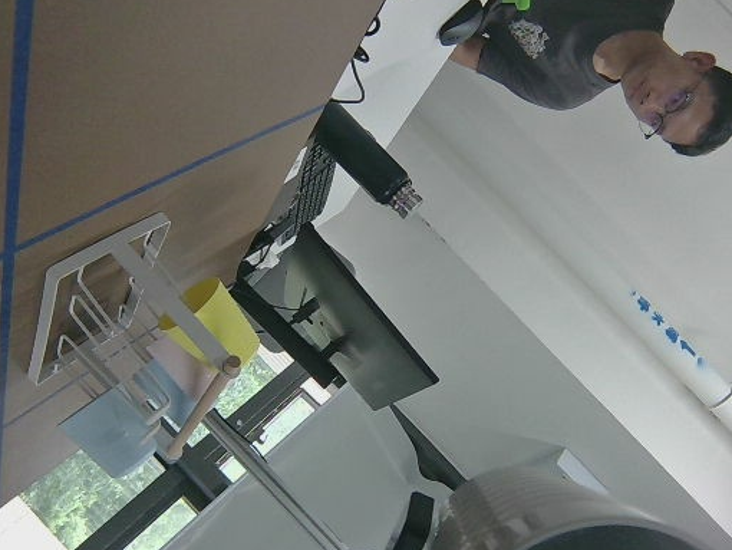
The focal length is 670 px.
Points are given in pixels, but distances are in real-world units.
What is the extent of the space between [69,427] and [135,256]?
20.6cm

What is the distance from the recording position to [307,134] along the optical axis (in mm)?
823

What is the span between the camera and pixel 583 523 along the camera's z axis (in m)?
0.17

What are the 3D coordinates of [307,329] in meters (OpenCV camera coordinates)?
(-0.125, 0.118, 1.434)

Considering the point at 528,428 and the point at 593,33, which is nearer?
the point at 593,33

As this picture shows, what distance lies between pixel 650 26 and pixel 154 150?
125.3cm

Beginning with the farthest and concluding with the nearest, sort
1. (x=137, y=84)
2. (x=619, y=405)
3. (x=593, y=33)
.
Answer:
(x=619, y=405) > (x=593, y=33) > (x=137, y=84)

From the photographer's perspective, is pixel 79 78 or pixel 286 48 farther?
pixel 286 48

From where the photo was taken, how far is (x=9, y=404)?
0.77 metres

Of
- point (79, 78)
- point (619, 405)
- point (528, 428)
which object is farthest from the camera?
point (528, 428)

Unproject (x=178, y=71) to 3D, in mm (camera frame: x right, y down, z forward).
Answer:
(-139, -151, 507)

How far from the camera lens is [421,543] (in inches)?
7.43

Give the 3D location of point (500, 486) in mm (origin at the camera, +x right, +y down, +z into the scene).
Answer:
(43, 67, 207)

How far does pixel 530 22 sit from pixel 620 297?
1.30 meters

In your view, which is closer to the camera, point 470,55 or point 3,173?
point 3,173

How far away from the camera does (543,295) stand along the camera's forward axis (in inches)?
98.95

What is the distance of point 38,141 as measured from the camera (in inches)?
17.62

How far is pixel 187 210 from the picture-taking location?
2.379ft

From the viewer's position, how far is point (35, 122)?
431 mm

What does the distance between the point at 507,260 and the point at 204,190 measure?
1.95 m

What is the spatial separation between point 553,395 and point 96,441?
2067 millimetres

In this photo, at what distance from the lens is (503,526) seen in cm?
18.3

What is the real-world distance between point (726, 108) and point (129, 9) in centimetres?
127.2
